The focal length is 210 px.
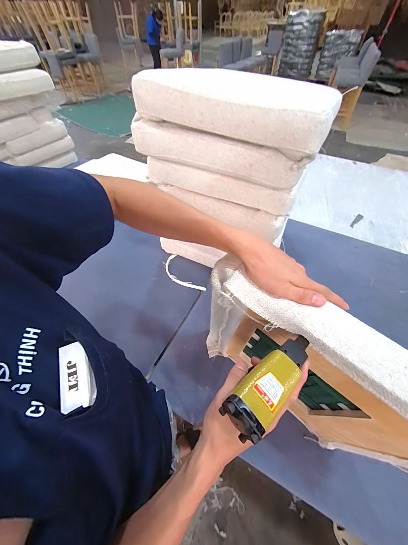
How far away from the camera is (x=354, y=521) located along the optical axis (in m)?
0.453

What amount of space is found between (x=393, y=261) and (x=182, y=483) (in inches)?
43.04

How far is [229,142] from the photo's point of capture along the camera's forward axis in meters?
0.483

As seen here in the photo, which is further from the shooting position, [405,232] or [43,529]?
[405,232]

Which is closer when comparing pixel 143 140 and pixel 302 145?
pixel 302 145

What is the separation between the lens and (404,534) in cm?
43.9

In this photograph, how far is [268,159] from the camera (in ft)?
1.498

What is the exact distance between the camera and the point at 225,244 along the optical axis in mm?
288

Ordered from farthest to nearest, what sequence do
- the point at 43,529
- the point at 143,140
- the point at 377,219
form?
the point at 377,219 → the point at 143,140 → the point at 43,529

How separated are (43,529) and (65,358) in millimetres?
115

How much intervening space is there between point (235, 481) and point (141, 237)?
1.279 metres

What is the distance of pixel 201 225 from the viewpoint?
288 millimetres

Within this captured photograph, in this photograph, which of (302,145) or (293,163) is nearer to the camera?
(302,145)

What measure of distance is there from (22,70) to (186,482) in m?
1.617

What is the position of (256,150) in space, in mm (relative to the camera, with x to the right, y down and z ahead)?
(118, -275, 464)

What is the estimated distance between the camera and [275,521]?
924 millimetres

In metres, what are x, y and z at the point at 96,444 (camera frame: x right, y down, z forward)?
(-0.108, 0.174, 0.208)

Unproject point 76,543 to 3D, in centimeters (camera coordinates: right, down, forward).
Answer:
(-10.9, 23.1, 17.6)

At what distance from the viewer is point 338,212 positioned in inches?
51.40

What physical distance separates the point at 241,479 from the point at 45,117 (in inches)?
87.28

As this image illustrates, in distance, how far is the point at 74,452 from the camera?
0.600ft

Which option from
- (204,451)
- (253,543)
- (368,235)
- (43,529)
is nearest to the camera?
(43,529)

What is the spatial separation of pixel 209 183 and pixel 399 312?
81.8cm
